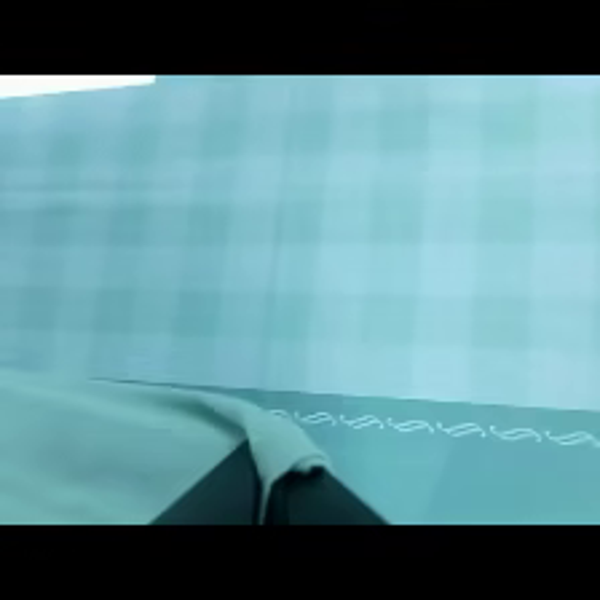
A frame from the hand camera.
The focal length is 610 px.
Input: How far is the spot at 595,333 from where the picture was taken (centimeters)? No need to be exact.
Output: 42 centimeters
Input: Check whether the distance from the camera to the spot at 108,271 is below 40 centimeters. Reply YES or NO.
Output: NO
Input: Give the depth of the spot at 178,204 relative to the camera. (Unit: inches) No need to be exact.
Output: 21 inches
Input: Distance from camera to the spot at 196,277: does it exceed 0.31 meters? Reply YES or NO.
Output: YES
